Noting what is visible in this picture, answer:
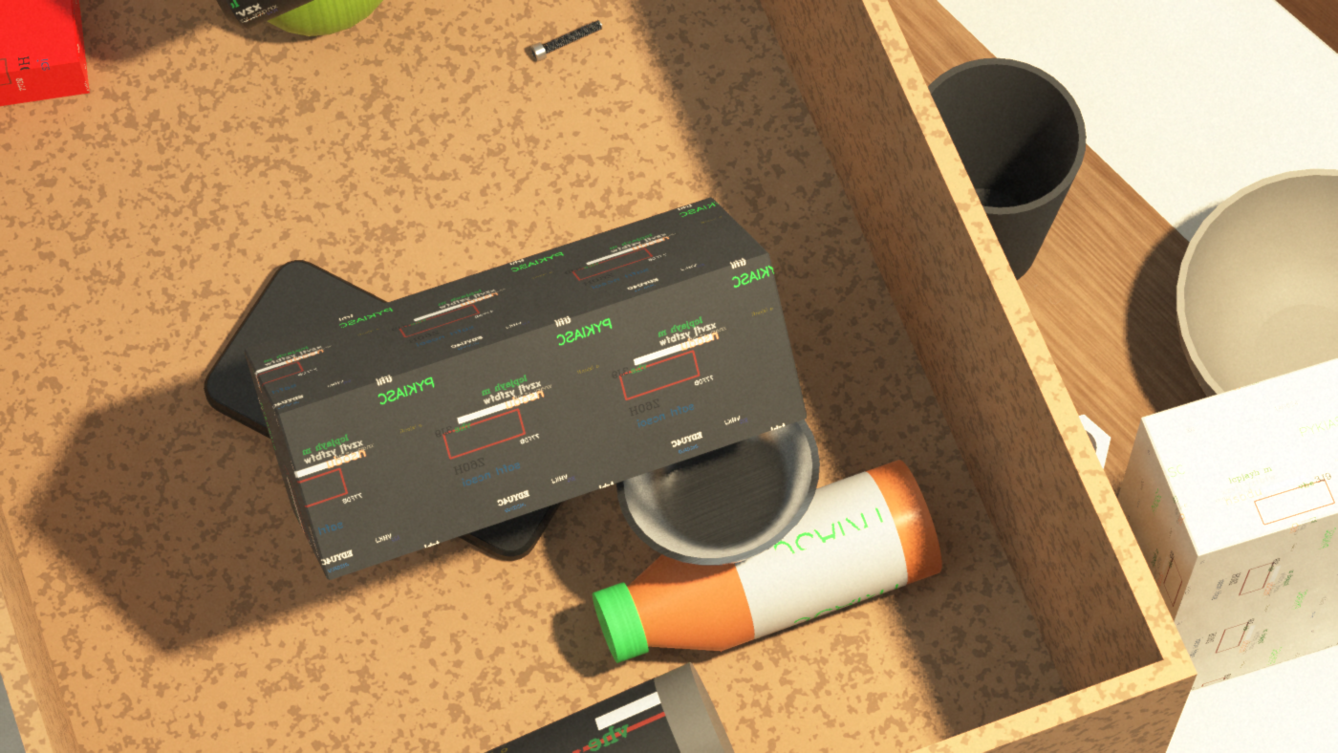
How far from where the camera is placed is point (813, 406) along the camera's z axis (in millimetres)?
1488

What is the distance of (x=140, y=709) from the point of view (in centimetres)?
143.6

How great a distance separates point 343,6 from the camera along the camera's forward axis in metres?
1.514

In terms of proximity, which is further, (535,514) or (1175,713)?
(535,514)

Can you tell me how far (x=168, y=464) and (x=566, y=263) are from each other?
21.0 centimetres

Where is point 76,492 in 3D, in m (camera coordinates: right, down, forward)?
(-0.247, 0.048, 1.474)

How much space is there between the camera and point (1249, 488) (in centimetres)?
129.0

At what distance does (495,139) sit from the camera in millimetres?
1540

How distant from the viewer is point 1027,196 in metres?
1.513

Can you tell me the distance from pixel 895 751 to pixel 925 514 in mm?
97

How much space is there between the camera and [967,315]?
4.535 feet

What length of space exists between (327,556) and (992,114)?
0.348m

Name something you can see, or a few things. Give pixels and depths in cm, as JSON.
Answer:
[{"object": "bowl", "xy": [725, 498], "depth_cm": 141.9}, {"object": "box", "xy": [527, 385], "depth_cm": 133.7}]

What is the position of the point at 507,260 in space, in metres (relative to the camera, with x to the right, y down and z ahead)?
(-0.069, -0.050, 1.516)

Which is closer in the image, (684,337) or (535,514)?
(684,337)

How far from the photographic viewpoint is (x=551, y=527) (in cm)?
146.7

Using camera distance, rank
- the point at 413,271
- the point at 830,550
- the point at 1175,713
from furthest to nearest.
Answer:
the point at 413,271 > the point at 830,550 > the point at 1175,713

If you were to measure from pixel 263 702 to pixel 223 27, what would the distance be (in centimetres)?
31.5
